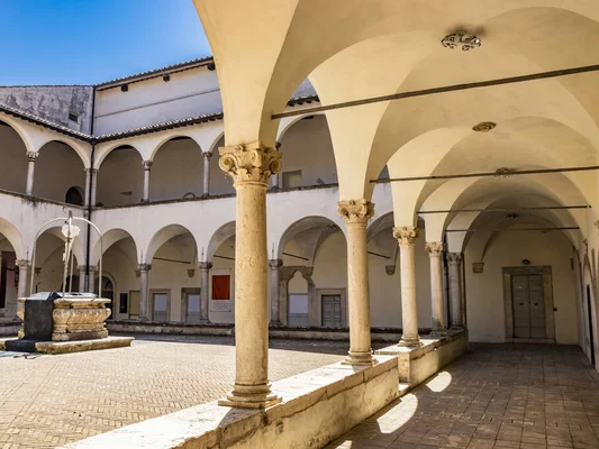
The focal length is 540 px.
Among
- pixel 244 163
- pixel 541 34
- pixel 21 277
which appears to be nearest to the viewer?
pixel 244 163

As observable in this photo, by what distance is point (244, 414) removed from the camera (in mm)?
4208

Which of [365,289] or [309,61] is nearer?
[309,61]

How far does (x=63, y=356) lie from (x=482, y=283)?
15058 millimetres

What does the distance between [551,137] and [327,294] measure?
12672 mm

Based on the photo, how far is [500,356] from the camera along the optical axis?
596 inches

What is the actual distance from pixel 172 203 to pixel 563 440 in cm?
1642

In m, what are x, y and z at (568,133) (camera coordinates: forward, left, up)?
(9.81, -4.86, 1.66)

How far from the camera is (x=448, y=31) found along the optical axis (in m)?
6.18

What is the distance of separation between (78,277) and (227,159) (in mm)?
23002

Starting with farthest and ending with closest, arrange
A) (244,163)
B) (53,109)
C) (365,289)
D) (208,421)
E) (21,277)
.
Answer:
(53,109)
(21,277)
(365,289)
(244,163)
(208,421)

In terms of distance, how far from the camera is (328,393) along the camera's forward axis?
18.7ft

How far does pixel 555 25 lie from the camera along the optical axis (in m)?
5.92

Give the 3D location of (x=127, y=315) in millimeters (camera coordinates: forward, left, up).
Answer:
(25343, 8147, -4340)

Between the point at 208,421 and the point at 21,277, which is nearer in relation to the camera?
the point at 208,421

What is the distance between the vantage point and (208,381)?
8476 mm

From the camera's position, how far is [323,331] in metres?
16.0

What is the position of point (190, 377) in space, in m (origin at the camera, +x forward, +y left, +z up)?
(8.82, 1.79, -2.52)

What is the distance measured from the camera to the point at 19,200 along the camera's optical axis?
18.6 metres

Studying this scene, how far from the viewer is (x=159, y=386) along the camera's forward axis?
25.7ft

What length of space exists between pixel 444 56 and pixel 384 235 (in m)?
13.8

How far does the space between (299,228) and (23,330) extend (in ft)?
30.1

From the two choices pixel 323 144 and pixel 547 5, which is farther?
pixel 323 144
